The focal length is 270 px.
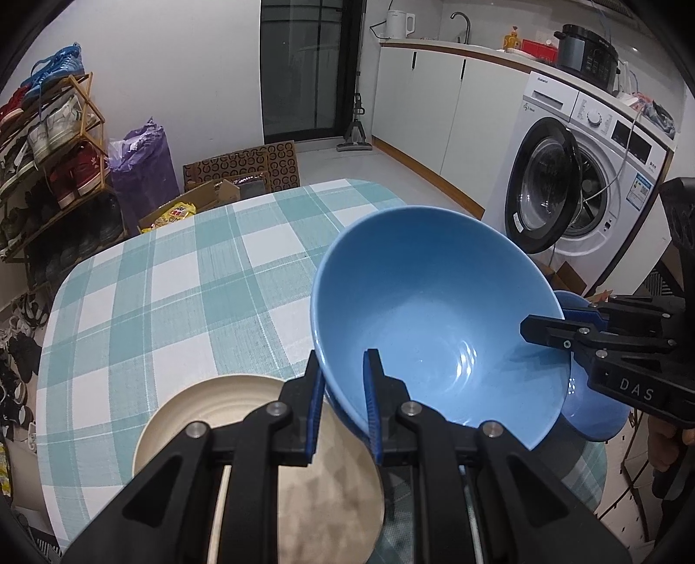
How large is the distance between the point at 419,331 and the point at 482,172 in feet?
4.14

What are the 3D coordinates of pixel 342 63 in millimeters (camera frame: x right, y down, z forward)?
(-18, -1542, 1340)

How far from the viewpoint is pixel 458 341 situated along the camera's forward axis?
20.1 cm

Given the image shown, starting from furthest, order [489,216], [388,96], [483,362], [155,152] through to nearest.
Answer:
[388,96], [489,216], [155,152], [483,362]

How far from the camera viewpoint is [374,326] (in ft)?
0.64

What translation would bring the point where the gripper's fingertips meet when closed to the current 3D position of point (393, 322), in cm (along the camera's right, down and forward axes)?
(3.7, -0.8, 7.4)

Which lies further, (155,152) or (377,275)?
(155,152)

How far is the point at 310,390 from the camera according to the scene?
91 mm

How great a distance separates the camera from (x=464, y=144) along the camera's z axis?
1.14 metres

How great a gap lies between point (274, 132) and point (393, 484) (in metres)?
1.95

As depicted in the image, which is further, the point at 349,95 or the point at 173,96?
the point at 349,95

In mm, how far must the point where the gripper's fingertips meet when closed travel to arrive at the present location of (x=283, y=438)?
65

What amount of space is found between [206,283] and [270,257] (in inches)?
3.72

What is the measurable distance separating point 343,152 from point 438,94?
2.715 ft

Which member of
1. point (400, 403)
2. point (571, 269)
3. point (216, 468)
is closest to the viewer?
point (216, 468)

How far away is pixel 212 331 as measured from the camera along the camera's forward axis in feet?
0.89

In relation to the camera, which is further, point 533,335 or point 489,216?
point 489,216

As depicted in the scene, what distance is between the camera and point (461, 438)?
0.220 ft

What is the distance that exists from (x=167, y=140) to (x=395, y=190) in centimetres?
117.7

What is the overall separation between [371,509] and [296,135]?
1.99m

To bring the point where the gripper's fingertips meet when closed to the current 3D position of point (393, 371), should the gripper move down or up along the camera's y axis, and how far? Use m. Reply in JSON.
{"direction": "down", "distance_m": 0.027}

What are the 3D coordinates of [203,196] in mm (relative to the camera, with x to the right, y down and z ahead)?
(-497, -321, 802)

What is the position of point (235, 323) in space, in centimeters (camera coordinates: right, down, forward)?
(-12.3, 3.9, 27.9)

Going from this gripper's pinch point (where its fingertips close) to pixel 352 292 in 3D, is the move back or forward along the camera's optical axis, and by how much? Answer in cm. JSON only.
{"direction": "forward", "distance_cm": 4.4}

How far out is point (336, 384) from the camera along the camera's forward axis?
104 millimetres

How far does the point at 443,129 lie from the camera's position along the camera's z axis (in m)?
1.22

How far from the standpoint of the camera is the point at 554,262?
81.7 centimetres
